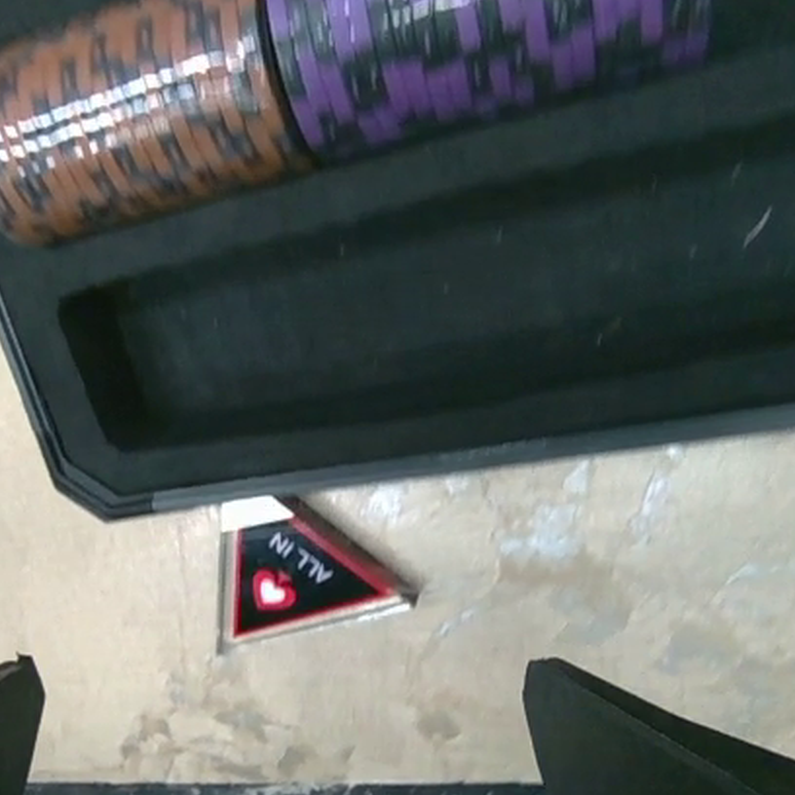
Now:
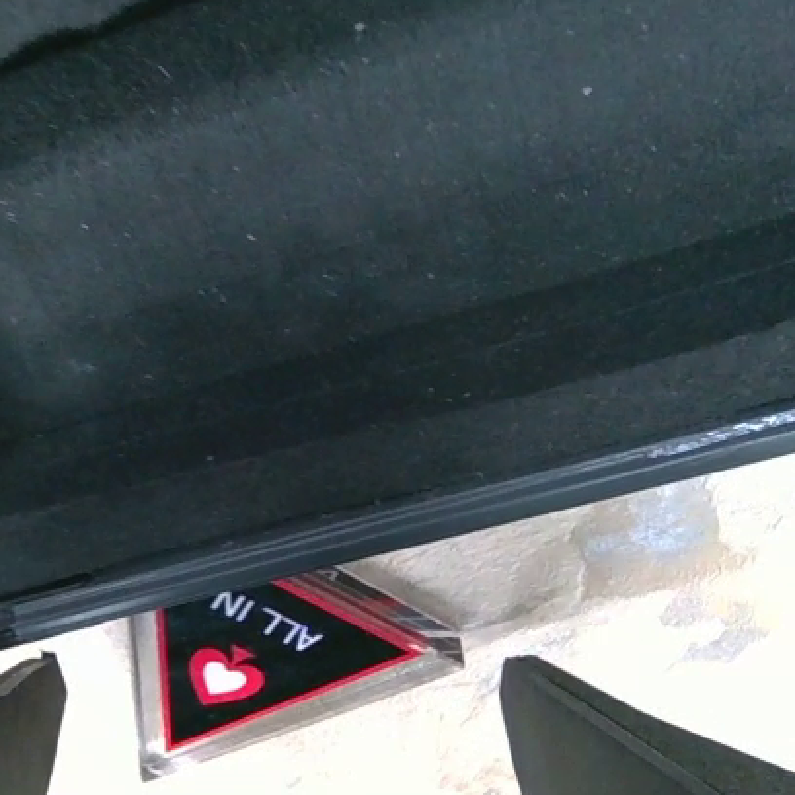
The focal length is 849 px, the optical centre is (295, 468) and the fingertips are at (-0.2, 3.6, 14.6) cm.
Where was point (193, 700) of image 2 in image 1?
[252, 604]
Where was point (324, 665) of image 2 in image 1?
[332, 595]
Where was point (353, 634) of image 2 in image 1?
[351, 577]
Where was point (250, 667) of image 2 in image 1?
[288, 587]
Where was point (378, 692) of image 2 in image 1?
[367, 623]
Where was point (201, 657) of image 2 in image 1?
[260, 575]
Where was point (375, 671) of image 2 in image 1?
[364, 605]
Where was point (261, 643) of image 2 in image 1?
[295, 573]
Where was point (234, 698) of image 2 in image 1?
[277, 608]
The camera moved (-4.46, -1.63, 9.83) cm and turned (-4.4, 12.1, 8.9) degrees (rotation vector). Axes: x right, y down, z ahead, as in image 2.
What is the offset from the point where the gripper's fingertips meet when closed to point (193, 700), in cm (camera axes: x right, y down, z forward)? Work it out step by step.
In image 1: (252, 604)
Lens distortion: small
Without the rotation = (252, 604) rotated by (4.4, -12.1, -8.9) degrees = (87, 560)
Parallax in y = 560 − 700 = -140 px
Pixels from centre = 560 − 468 = 92 px
Depth = (focal length × move down − pixels from centre × move ahead) ÷ parallax = (849 × (-1.63) − 92 × 9.83) ÷ (-140) = (-1383.87 − 904.36) ÷ (-140) = -2288.23 ÷ (-140) = 16.3 cm
Right of the camera = (x − centre x) × depth ÷ focal length = (193 − 295) × 16.3 ÷ 849 = -2.0 cm
Down from the camera = (y − centre y) × depth ÷ focal length = (700 − 468) × 16.3 ÷ 849 = 4.5 cm
Offset = (right, down, depth) − fingertips = (-2.0, 4.5, 16.3) − (-0.2, 3.6, 14.6) = (-1.8, 0.9, 1.7) cm
Between the fingers? maybe
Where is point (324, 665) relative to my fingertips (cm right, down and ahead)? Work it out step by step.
In image 1: (332, 595)
Lens distortion: small
Without the rotation = (332, 595) rotated by (4.4, -12.1, -8.9) degrees = (167, 537)
Parallax in x = 167 − 324 = -157 px
Pixels from centre = 167 − 295 = -128 px
Depth = (focal length × move right − pixels from centre × move ahead) ÷ parallax = (849 × (-4.46) − (-128) × 9.83) ÷ (-157) = (-3786.54 − (-1258.24)) ÷ (-157) = -2528.3 ÷ (-157) = 16.1 cm
Right of the camera = (x − centre x) × depth ÷ focal length = (324 − 295) × 16.1 ÷ 849 = 0.5 cm
Down from the camera = (y − centre y) × depth ÷ focal length = (665 − 468) × 16.1 ÷ 849 = 3.7 cm
Offset = (right, down, depth) − fingertips = (0.5, 3.7, 16.1) − (-0.2, 3.6, 14.6) = (0.7, 0.1, 1.5) cm
Between the fingers? maybe
